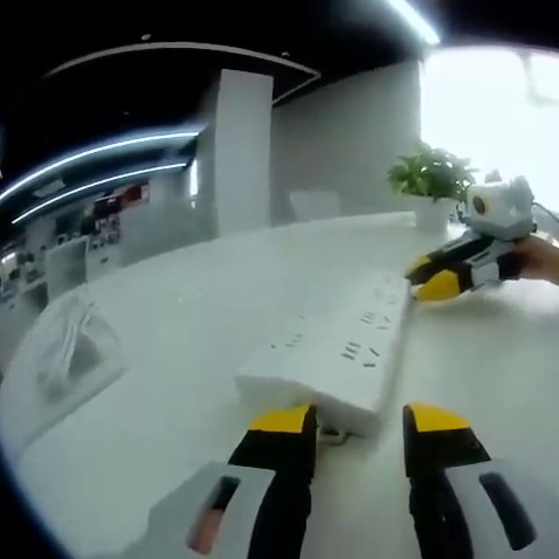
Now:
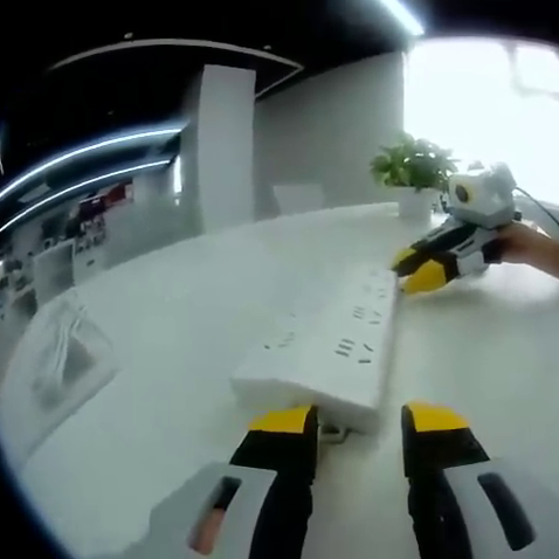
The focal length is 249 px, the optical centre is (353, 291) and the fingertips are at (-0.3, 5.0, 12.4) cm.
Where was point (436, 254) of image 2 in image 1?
[451, 264]
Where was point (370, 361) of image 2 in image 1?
[374, 365]
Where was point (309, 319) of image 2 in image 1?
[317, 322]
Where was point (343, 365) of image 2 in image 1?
[347, 368]
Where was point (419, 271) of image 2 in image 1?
[432, 280]
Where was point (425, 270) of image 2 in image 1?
[438, 279]
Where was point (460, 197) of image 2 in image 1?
[477, 208]
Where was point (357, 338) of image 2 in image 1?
[363, 342]
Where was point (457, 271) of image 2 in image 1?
[471, 282]
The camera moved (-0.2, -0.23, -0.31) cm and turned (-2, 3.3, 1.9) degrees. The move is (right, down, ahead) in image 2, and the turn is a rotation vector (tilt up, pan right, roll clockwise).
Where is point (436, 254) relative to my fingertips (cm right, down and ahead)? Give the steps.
Same point in image 1: (451, 264)
Lens distortion: small
Without the rotation = (451, 264) rotated by (2, -3.3, -1.9) degrees = (434, 253)
Shift in x = 434 − 436 = -2 px, too small to triangulate
Depth ≈ 26.4 cm
Right of the camera ≈ 9.3 cm
Down from the camera ≈ -4.1 cm
From the fingertips = (right, down, depth) − fingertips = (9.3, -4.1, 26.4) − (-0.3, 5.0, 12.4) = (9.6, -9.1, 14.0) cm
Would the fingertips close on that exact spot? no
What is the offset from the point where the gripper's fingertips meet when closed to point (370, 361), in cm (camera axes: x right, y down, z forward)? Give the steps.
Same point in image 1: (374, 365)
Lens distortion: small
Without the rotation = (374, 365) rotated by (2, -3.3, -1.9) degrees = (362, 355)
Shift in x = 362 − 370 = -8 px, too small to triangulate
Depth ≈ 14.1 cm
Right of the camera = (x − centre x) × depth / focal length = (370 − 353) × 14.1 / 249 = 1.0 cm
Down from the camera = (y − centre y) × depth / focal length = (361 − 291) × 14.1 / 249 = 4.0 cm
From the fingertips = (right, down, depth) − fingertips = (1.0, 4.0, 14.1) − (-0.3, 5.0, 12.4) = (1.3, -1.0, 1.7) cm
Would the fingertips close on that exact spot? no
